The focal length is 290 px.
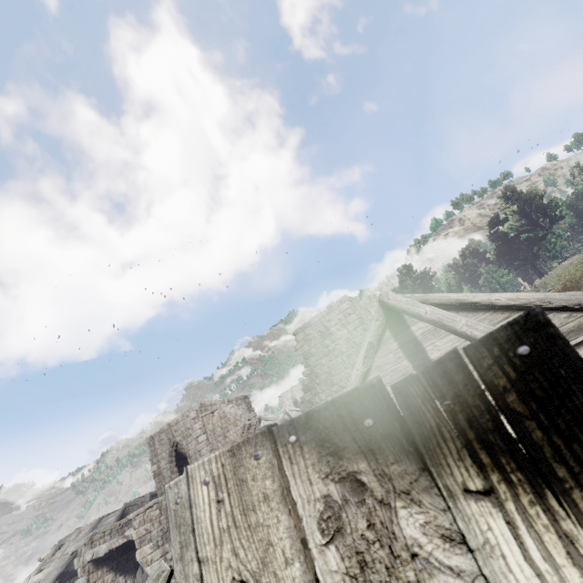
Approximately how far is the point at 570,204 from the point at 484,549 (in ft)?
237

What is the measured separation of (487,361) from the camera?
0.46 meters

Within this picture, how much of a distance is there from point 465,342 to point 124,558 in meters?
21.2

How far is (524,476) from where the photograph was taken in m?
0.40

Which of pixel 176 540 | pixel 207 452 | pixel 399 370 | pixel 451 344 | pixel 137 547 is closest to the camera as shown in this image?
pixel 176 540

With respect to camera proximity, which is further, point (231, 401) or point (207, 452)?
point (231, 401)

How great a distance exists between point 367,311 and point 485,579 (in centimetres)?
2155

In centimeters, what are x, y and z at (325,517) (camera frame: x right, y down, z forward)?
(6, 40, 51)

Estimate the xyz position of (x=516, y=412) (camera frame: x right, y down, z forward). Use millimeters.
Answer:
(330, 177, 428)

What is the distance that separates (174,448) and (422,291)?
51262mm

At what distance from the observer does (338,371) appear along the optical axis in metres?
16.8

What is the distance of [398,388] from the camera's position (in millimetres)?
510

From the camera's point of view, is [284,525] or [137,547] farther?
[137,547]

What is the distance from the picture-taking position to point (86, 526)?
25.1 meters

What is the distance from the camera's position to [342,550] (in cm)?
49

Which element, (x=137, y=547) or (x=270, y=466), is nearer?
(x=270, y=466)

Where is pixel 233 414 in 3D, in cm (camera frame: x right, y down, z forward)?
(-389, 830, 1959)

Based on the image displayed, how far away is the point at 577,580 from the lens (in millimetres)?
353

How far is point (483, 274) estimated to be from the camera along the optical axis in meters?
52.1

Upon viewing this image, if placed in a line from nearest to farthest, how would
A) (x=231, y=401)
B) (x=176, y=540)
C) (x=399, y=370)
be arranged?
(x=176, y=540) → (x=399, y=370) → (x=231, y=401)

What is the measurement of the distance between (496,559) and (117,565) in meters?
23.4

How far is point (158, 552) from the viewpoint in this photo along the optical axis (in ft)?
48.8

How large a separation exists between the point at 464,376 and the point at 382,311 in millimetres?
8621
